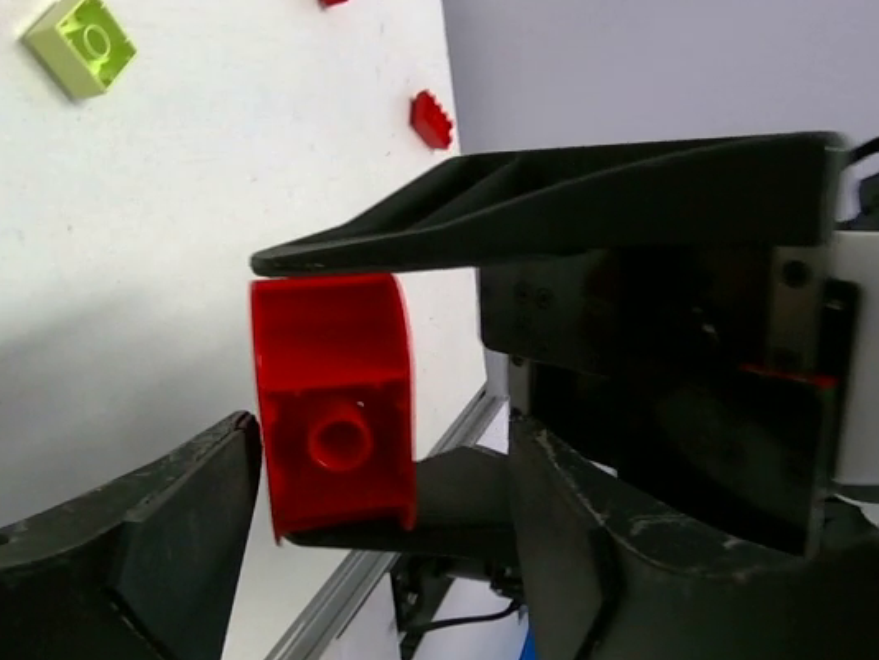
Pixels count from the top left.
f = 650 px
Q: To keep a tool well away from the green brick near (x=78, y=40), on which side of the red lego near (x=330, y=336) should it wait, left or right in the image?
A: right
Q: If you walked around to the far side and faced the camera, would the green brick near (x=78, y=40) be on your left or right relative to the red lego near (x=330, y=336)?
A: right
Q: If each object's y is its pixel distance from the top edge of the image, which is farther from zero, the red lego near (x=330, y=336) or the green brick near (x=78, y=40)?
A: the red lego
